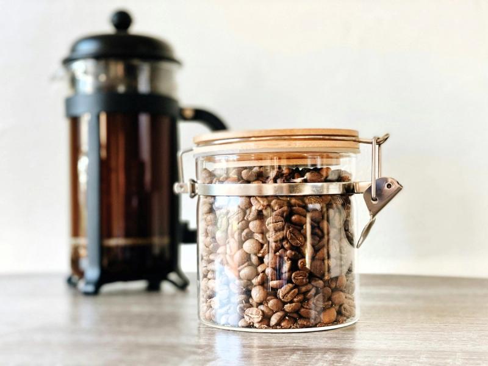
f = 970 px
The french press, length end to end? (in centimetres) 22.7 cm
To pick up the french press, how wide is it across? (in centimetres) 13.3 cm
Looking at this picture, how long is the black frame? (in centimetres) 15.5 cm
